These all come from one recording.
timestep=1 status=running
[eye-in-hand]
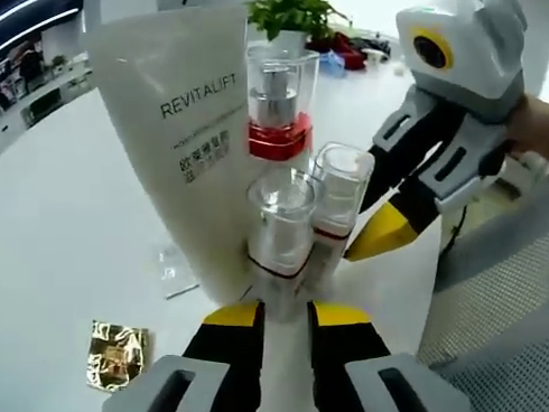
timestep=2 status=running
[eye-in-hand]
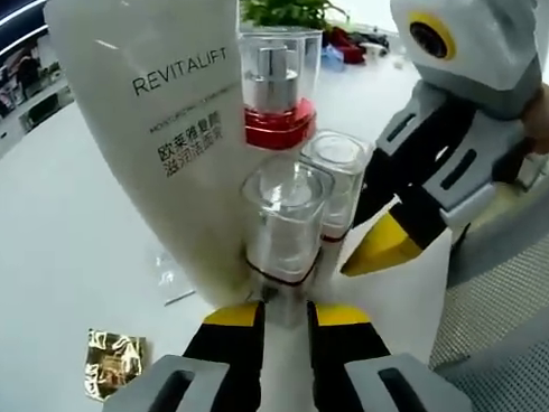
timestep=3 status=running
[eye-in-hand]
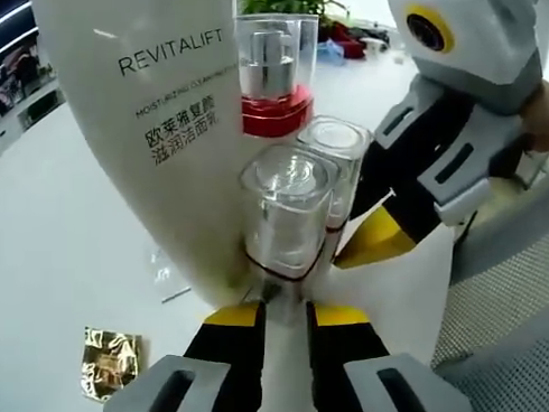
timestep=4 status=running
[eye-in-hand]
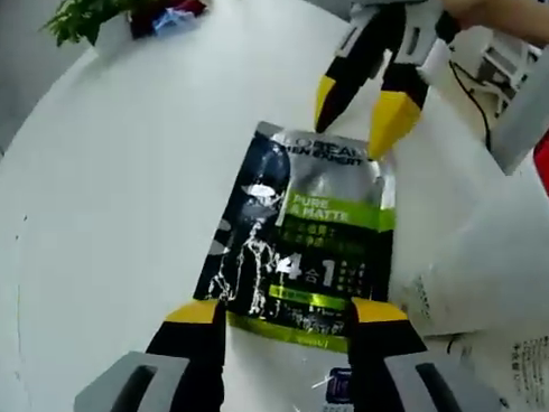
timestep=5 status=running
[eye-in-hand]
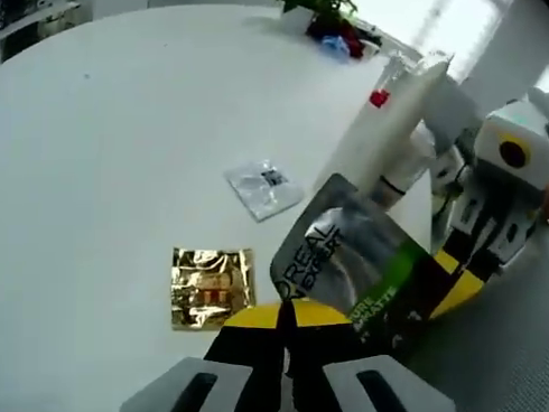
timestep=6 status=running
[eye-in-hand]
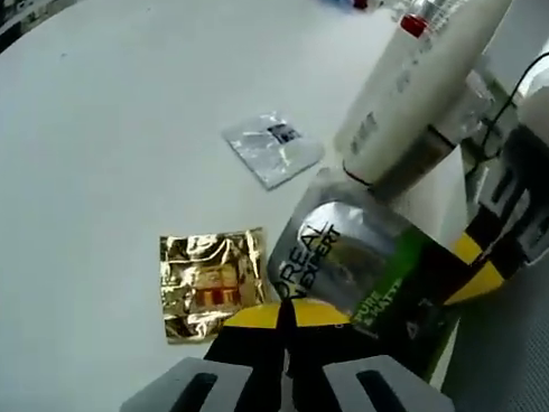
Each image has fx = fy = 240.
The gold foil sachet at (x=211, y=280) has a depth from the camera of 126 millimetres.
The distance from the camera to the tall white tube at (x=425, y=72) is 74 millimetres.
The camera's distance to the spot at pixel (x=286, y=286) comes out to 132 millimetres.
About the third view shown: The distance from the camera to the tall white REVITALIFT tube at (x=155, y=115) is 45 millimetres.
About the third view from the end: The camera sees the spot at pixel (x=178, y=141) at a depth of 214 millimetres.
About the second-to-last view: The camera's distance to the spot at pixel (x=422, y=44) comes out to 1398 millimetres.
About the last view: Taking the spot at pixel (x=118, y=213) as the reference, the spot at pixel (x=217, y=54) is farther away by 103 millimetres.
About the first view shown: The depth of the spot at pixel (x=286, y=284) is 115 millimetres.
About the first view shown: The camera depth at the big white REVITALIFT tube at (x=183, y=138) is 63 millimetres.
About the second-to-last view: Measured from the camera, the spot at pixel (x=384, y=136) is 128 millimetres away.
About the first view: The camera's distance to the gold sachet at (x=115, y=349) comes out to 135 millimetres.
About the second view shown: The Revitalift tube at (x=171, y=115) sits 51 millimetres from the camera.
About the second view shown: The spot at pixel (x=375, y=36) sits 1051 millimetres from the camera.
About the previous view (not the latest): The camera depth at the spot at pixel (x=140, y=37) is 398 millimetres.
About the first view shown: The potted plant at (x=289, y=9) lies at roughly 631 millimetres from the camera.
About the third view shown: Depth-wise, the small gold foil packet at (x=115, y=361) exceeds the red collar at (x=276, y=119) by 34 millimetres.
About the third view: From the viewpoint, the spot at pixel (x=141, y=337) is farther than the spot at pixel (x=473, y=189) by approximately 59 millimetres.
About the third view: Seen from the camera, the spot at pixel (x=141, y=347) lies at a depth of 131 millimetres.
